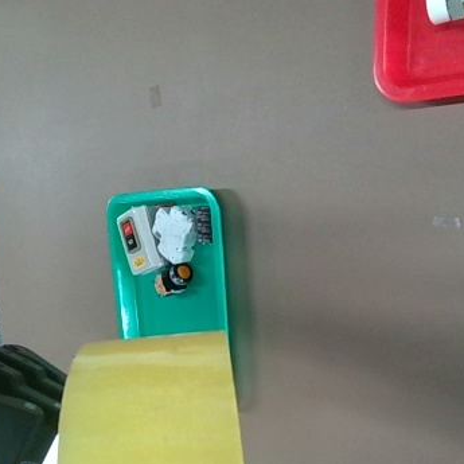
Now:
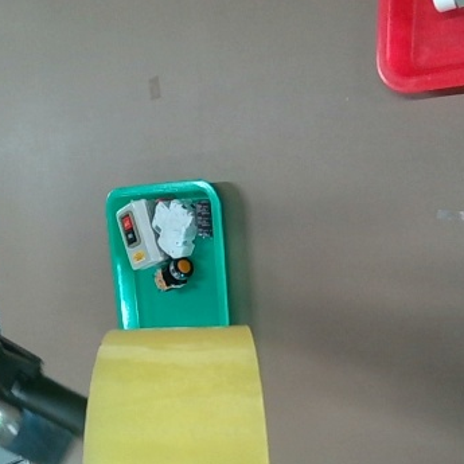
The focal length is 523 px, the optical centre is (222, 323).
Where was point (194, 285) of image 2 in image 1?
[193, 291]
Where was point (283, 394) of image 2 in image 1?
[281, 399]
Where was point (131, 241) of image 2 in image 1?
[131, 247]
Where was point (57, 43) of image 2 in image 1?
[59, 52]
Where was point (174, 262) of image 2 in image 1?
[173, 268]
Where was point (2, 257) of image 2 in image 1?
[2, 263]
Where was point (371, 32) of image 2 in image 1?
[369, 43]
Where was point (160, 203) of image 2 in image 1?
[160, 210]
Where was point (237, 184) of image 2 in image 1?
[236, 191]
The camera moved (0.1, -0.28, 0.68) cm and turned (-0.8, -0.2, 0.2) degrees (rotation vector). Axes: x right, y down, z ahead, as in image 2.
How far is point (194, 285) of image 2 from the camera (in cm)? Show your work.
In image 1: (193, 291)
Lens distortion: small
With the camera's turn undone = (193, 291) rotated by (0.8, 0.2, -0.2) degrees = (195, 284)
Disparity in x = 195 - 194 = 1 px, too small to triangulate
Estimated depth: about 79.8 cm
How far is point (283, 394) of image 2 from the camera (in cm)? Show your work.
In image 1: (281, 399)
Lens distortion: small
With the camera's turn undone = (281, 399) rotated by (0.8, 0.2, -0.2) degrees = (283, 391)
Disparity in y = 391 - 394 = -3 px, too small to triangulate
Estimated depth: about 74.4 cm
